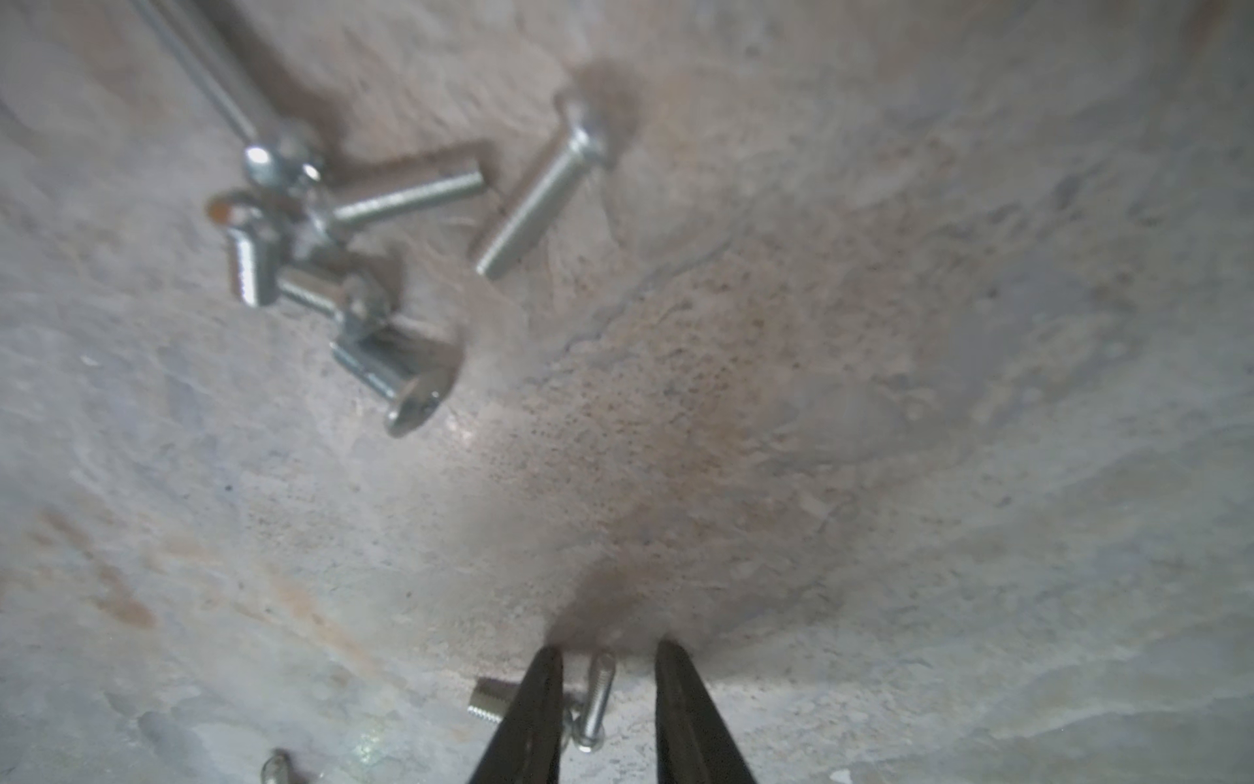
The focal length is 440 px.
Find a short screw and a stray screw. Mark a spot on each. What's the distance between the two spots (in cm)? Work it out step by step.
Short screw: at (446, 178), depth ≈ 5.6 cm
Stray screw: at (350, 298), depth ≈ 6.0 cm
Difference in the image plane ≈ 2.0 cm
Depth difference = 6.0 - 5.6 = 0.4 cm
Total distance = sqrt(difference in the image plane^2 + depth difference^2) = sqrt(2.0^2 + 0.4^2) = 2.0 cm
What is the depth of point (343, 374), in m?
0.071
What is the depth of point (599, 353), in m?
0.068
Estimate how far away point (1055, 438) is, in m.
0.071
